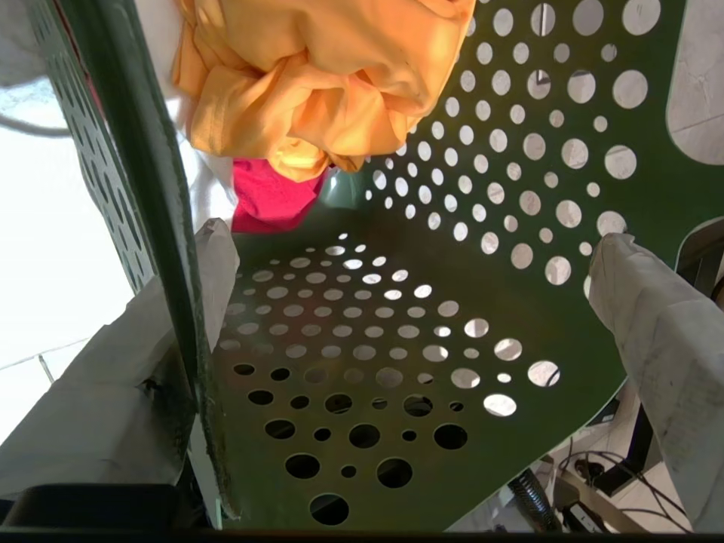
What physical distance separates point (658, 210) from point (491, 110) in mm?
116

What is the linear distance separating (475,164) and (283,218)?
16.2 centimetres

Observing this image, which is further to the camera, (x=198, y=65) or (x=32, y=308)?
(x=32, y=308)

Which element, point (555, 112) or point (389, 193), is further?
point (389, 193)

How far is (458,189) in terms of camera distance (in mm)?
333

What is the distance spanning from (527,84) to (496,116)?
27 mm

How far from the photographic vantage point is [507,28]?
276mm

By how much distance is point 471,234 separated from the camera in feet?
1.085

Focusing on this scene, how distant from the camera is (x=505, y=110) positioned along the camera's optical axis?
11.42 inches

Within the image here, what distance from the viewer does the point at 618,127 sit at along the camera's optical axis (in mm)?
238

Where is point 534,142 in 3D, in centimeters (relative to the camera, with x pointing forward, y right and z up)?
(27.8, 9.8, 7.3)

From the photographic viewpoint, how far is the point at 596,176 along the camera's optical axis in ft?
0.828

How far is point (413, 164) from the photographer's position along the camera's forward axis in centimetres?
36.2

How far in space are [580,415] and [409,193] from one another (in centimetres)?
20.0

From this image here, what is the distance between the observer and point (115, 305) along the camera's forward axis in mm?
452

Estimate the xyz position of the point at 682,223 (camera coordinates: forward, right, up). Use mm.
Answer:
(219, 146, 22)

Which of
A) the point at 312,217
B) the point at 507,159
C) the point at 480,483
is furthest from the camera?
the point at 312,217

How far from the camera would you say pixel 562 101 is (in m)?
0.259

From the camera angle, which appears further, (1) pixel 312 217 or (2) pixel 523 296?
(1) pixel 312 217

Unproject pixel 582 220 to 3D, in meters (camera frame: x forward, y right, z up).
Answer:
(0.264, 0.120, 0.028)

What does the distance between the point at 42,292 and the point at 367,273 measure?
0.277 metres

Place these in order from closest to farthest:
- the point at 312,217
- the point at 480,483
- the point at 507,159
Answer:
the point at 480,483
the point at 507,159
the point at 312,217

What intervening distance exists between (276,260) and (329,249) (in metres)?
0.043
